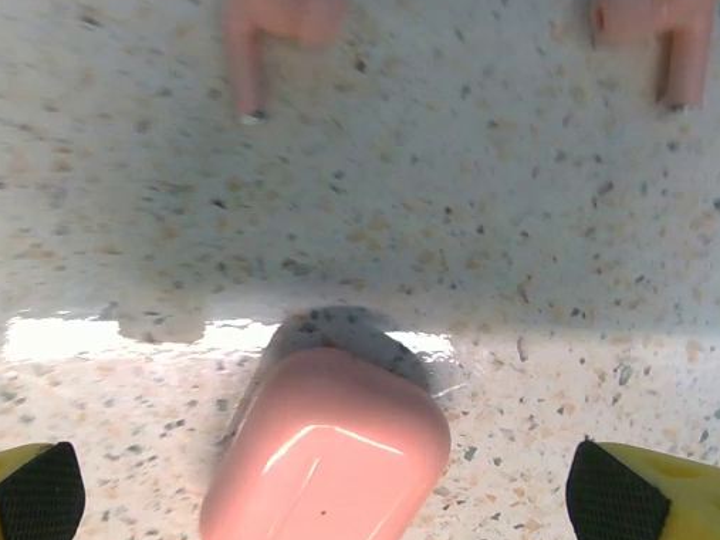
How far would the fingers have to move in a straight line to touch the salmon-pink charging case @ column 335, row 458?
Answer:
Approx. 0.024 m
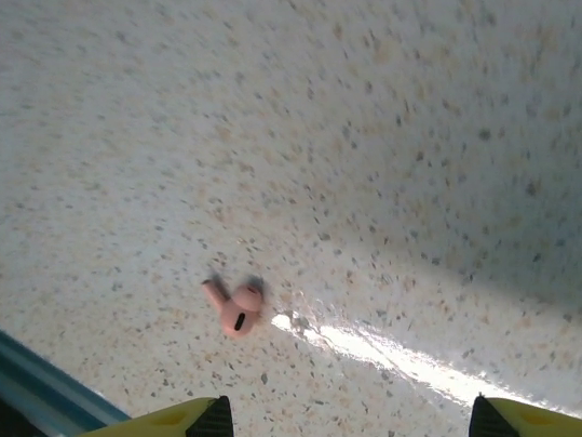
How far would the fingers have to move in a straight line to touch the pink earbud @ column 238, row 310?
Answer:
Approx. 0.100 m
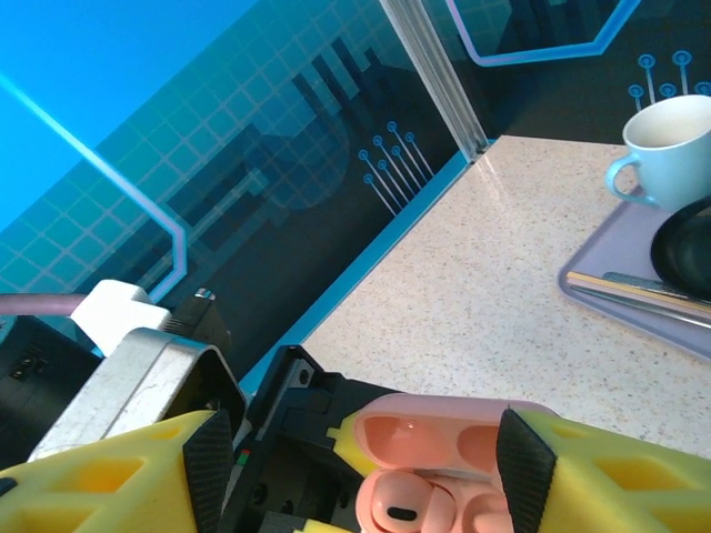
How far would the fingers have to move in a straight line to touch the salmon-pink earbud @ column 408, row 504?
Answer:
Approx. 0.042 m
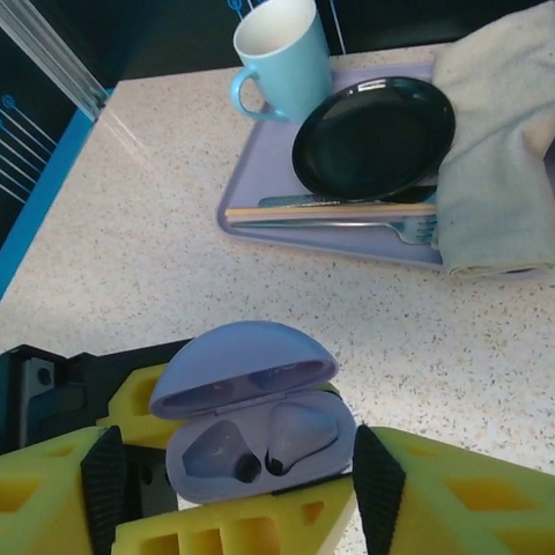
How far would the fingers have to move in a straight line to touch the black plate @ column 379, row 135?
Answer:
Approx. 0.408 m
